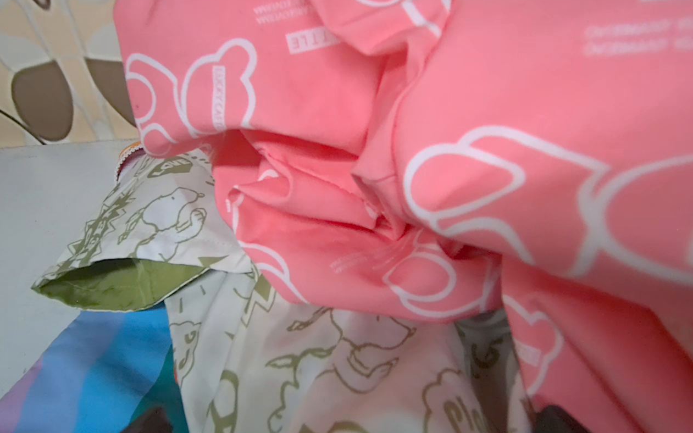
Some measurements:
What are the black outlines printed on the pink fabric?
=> The outlines on the pink fabric are white, not black, and they look like cartoon bear shapes.
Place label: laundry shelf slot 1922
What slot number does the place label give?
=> Slot 1922
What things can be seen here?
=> Pink printed cloth, white and green printed cloth, striped cloth, pale surface, patterned backdrop
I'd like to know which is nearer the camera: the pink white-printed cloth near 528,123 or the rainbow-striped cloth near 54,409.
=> pink white-printed cloth
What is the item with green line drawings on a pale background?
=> It is a piece of fabric, possibly a garment, with cartoon drawings printed on it.
